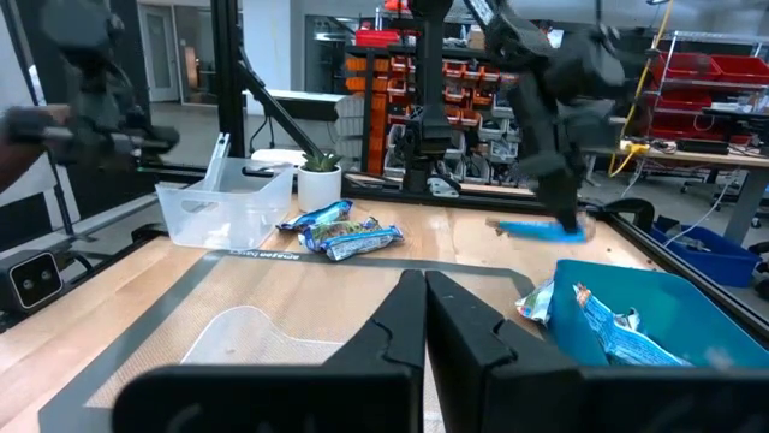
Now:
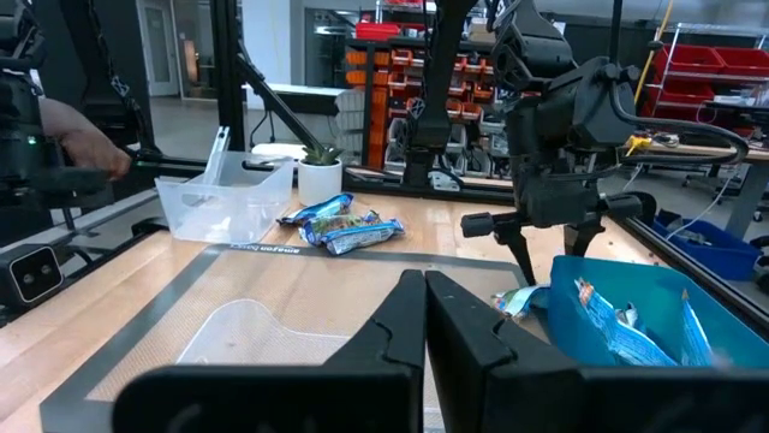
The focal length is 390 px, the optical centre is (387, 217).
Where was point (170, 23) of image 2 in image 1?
[170, 29]
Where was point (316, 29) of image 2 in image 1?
[316, 36]
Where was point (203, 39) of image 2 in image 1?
[204, 45]
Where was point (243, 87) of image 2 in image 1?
[243, 92]
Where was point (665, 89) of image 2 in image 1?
[662, 96]
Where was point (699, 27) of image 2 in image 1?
[696, 35]
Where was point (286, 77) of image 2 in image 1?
[286, 83]
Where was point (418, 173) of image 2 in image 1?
[417, 180]
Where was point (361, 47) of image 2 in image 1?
[360, 54]
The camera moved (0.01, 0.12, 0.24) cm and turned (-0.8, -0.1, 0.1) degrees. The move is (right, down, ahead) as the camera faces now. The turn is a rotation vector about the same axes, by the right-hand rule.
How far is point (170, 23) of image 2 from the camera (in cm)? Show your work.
Match in image 1: (170, 29)
Lens distortion: small
Without the rotation = (170, 29) rotated by (0.8, 0.1, -0.1) degrees = (169, 23)
Parallax in x = 169 − 170 = -1 px, too small to triangulate
Estimated depth ≈ 402.0 cm
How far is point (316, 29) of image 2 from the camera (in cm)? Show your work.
Match in image 1: (316, 36)
Lens distortion: small
Without the rotation = (316, 36) rotated by (0.8, 0.1, -0.1) degrees = (316, 30)
Parallax in y = 30 − 29 = 1 px, too small to triangulate
Estimated depth ≈ 422.1 cm
